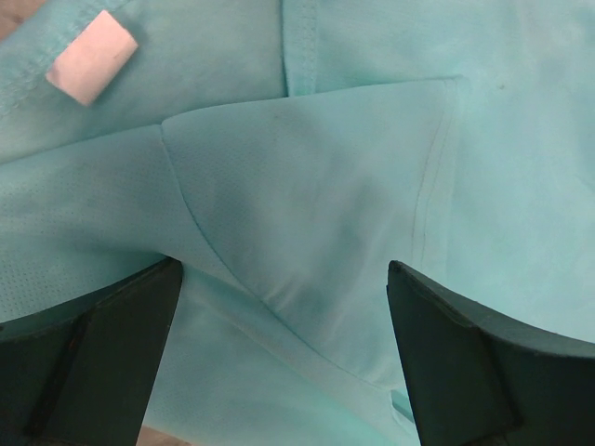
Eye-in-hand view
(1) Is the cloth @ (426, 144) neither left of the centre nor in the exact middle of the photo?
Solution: yes
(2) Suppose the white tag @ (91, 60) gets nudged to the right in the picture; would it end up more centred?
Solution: yes
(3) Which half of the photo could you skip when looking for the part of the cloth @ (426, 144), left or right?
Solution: left
